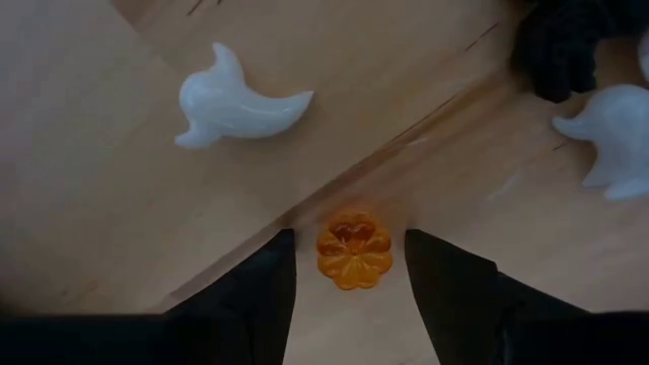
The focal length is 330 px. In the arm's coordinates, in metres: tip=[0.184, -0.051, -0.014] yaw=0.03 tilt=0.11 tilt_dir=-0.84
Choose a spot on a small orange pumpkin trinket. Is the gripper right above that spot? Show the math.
Small orange pumpkin trinket: at (353, 248)
Spot straight below the gripper: (357, 242)
Error right in the image ≈ -0.003 m
Error up in the image ≈ 0.004 m
Image right, in the arm's axes = (cos(yaw), sin(yaw)) = (cos(0.03), sin(0.03)) = (1.000, 0.030)
Image up, in the arm's axes = (-sin(yaw), cos(yaw)) = (-0.030, 1.000)
Move = error right · image right + error up · image up = -0.003 · (1.000, 0.030) + 0.004 · (-0.030, 1.000) = (-0.003, 0.004) m
Target = tip + move = (0.184, -0.051) + (-0.003, 0.004) = (0.181, -0.047) m
Length of the move = √((-0.003)² + 0.004²) = 0.005 m
Lined up (within 0.02 m)? 0.005 < 0.02, so yes
